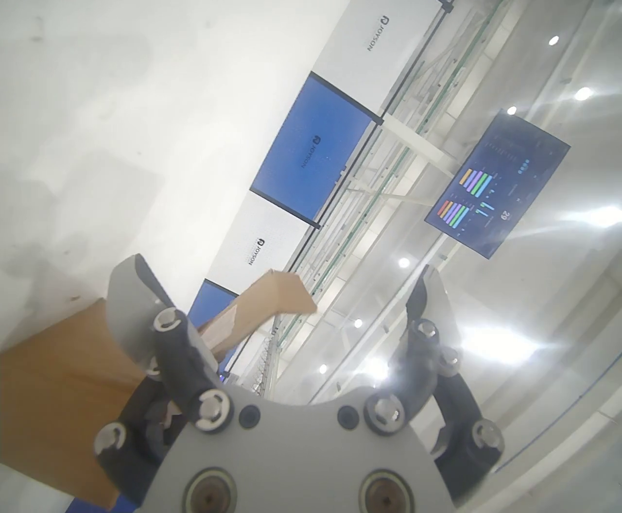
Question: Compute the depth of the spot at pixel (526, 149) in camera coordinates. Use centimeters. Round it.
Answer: 261 cm

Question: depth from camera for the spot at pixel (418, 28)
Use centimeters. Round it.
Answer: 253 cm

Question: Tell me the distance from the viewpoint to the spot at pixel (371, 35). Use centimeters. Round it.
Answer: 258 cm

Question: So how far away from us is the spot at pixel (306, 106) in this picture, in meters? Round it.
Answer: 2.66 m

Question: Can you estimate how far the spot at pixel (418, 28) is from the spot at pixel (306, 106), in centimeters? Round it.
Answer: 162 cm

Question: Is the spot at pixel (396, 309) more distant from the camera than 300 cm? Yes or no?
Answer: yes

